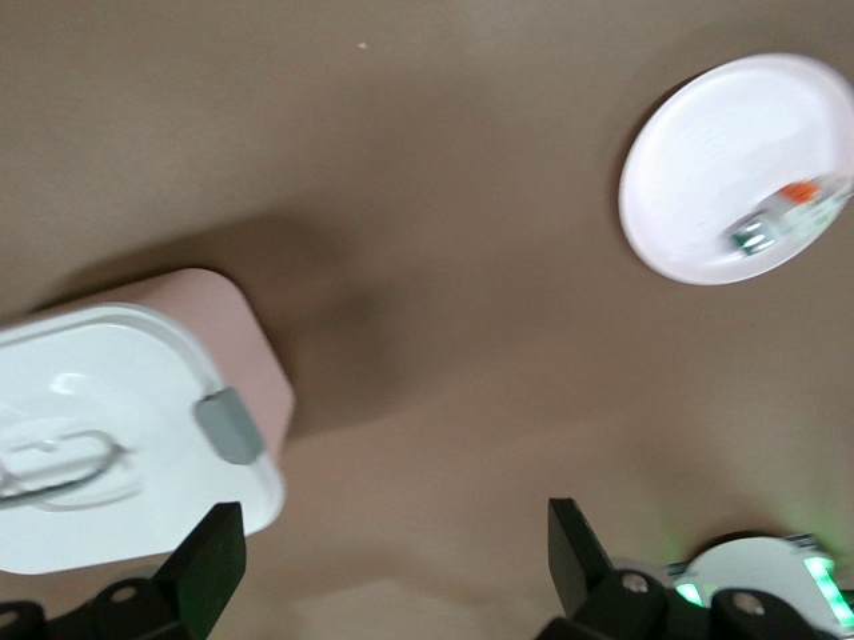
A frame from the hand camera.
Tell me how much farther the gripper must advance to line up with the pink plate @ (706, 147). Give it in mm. I'd say 280 millimetres.
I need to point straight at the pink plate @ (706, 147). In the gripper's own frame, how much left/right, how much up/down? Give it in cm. The gripper should go 24.2 centimetres right and 17.3 centimetres up.
